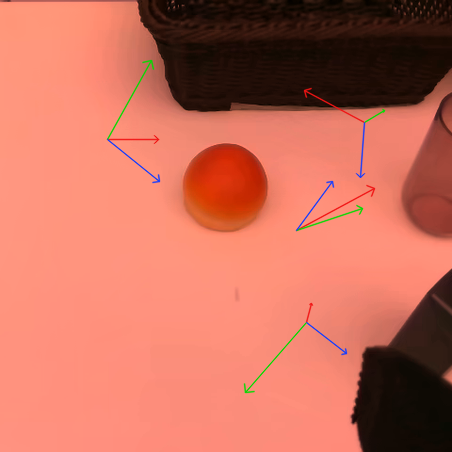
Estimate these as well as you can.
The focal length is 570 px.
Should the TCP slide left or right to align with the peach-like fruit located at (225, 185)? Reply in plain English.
right
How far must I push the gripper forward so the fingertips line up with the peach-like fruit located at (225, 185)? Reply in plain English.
It's 30.0 centimetres.
